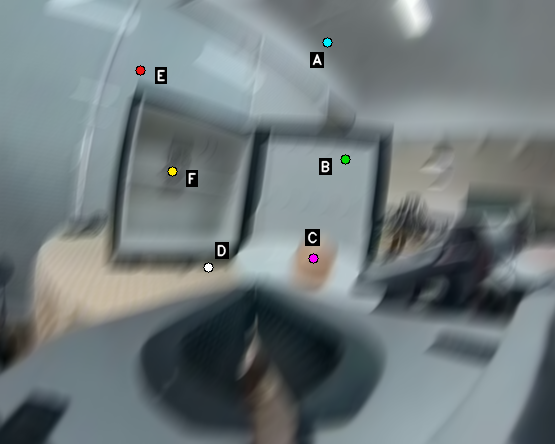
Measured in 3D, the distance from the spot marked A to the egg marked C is 124.2 in.
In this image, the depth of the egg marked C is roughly 7.6 in.
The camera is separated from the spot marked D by 23.6 in.
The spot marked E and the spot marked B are 50.9 in apart.
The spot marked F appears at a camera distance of 25.8 in.
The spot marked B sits 22.4 in from the camera.
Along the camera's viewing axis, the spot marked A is 81.7 in out.
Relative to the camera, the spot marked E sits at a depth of 32.4 in.
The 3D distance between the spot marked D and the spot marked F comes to 14.9 in.
